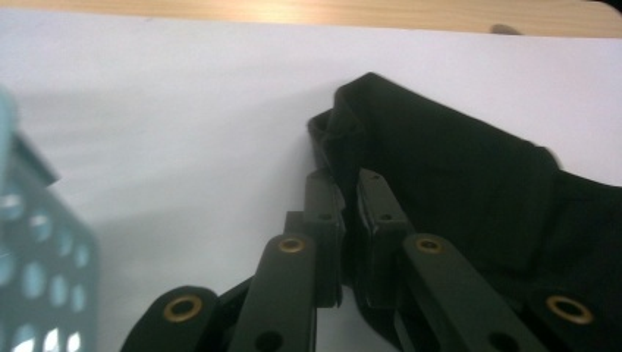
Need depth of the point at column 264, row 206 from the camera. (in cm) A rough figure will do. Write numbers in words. sixteen centimetres
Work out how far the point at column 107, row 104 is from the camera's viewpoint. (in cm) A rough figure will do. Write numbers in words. seventeen centimetres
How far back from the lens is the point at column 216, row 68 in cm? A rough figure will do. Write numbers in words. twenty centimetres
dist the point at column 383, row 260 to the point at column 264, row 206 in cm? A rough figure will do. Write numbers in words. ten centimetres
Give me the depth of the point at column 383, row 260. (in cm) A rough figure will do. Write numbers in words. eight centimetres
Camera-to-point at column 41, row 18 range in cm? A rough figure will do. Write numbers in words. eighteen centimetres
